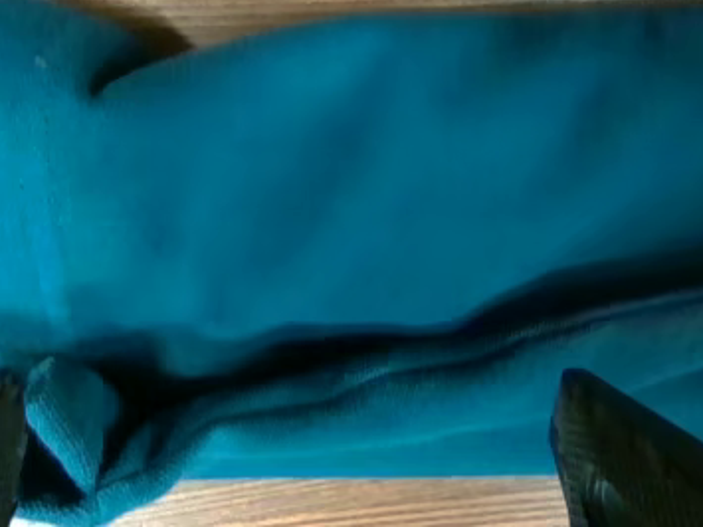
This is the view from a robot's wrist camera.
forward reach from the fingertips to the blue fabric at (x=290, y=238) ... 5.9 centimeters.
